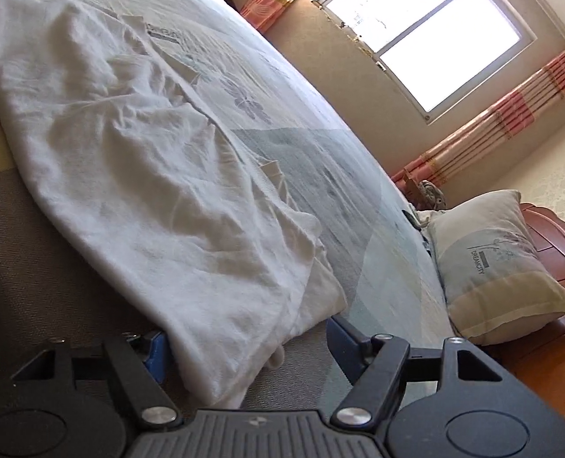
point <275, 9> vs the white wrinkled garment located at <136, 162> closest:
the white wrinkled garment located at <136, 162>
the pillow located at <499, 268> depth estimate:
0.71 metres
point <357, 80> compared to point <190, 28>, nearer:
point <190, 28>
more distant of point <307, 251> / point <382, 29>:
point <382, 29>
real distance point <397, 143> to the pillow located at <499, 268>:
1.91 metres
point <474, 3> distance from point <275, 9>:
1.69 metres
